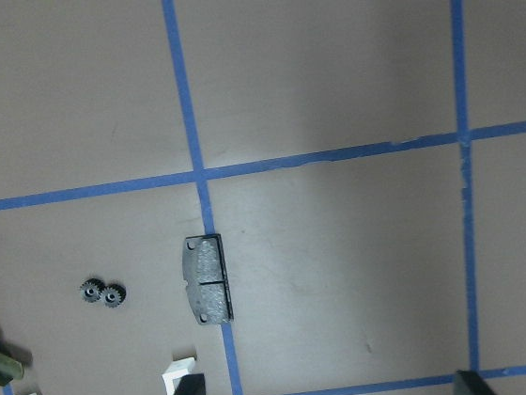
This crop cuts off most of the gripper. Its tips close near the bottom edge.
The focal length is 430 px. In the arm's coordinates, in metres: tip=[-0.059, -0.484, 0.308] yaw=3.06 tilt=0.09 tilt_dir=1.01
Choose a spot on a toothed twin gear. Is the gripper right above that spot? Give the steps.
Toothed twin gear: pixel (91, 289)
Where the gripper would land: (318, 233)
Error right in the image ≈ -0.229 m
Error up in the image ≈ -0.056 m
Image right, in the arm's axes = (cos(yaw), sin(yaw)) = (cos(3.06), sin(3.06)) = (-0.997, 0.082)
Image up, in the arm's axes = (-sin(yaw), cos(yaw)) = (-0.082, -0.997)
Move = error right * image right + error up * image up = -0.229 * (-0.997, 0.082) + (-0.056) * (-0.082, -0.997) = (0.233, 0.037) m
Goal = tip + move = (-0.059, -0.484) + (0.233, 0.037) = (0.174, -0.447) m
Distance to move = sqrt(0.233^2 + 0.037^2) = 0.236 m
Lined up (within 0.02 m)? 0.236 >= 0.02, so no
